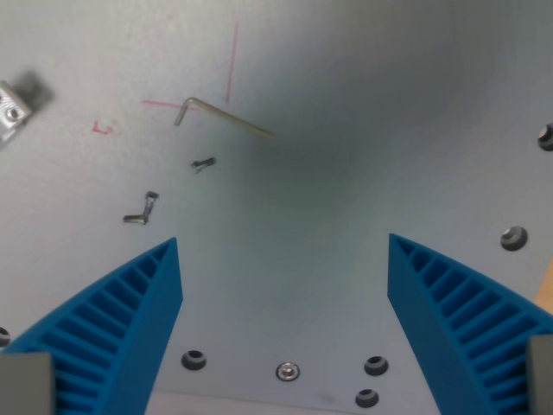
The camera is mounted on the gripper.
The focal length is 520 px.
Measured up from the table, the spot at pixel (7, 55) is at 0.000 meters.
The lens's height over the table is 0.320 meters.
